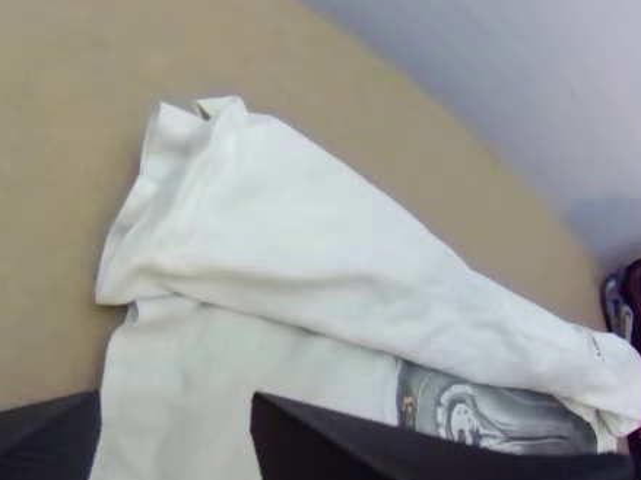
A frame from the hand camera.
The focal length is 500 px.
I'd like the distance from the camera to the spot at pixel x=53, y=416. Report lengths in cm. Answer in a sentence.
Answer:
Along the camera's viewing axis, the spot at pixel x=53, y=416 is 6.9 cm out.
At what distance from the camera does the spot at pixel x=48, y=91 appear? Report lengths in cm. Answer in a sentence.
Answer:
From the viewpoint of this photo, the spot at pixel x=48, y=91 is 23.5 cm away.
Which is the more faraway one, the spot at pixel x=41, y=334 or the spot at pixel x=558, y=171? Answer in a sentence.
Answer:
Of the spot at pixel x=41, y=334 and the spot at pixel x=558, y=171, the one sitting further away is the spot at pixel x=558, y=171.
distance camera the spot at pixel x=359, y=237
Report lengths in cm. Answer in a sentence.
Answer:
The distance between the camera and the spot at pixel x=359, y=237 comes out to 27.3 cm.
